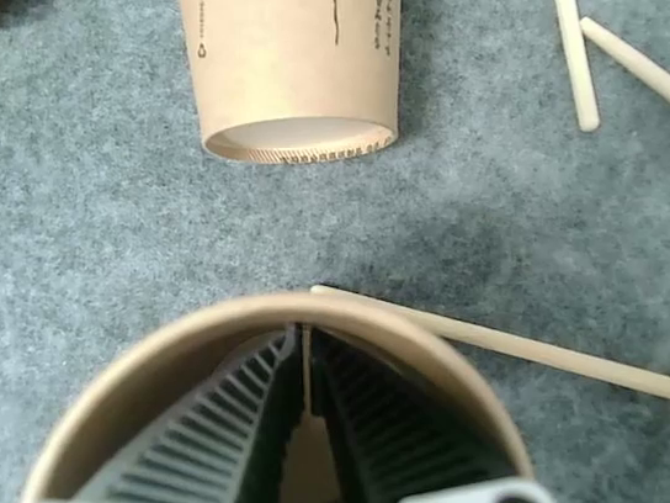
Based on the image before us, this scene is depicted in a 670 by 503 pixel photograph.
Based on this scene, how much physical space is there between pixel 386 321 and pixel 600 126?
0.322 ft

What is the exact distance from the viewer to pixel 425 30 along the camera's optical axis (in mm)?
175

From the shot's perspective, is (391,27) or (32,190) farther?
(32,190)

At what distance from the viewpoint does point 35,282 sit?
187mm

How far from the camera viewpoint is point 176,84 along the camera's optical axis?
187 millimetres

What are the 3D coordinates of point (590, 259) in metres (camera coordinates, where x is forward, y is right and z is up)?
(0.158, 0.074, -0.002)

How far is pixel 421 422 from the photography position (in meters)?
0.093

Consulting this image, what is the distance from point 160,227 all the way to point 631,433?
15.2 cm

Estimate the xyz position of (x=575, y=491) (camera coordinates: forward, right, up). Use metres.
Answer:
(0.151, 0.066, -0.066)

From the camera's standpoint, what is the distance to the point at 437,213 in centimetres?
16.7

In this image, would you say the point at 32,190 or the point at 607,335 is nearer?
the point at 607,335

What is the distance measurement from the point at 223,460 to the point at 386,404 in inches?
1.14

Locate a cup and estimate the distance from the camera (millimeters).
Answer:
(290, 51), 125 millimeters

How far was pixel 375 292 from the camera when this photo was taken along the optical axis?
0.550ft

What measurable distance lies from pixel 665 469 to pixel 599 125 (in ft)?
0.321

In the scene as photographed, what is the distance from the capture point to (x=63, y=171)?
190 mm

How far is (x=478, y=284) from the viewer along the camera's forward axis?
163mm

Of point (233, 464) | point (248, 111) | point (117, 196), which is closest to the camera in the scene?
point (233, 464)
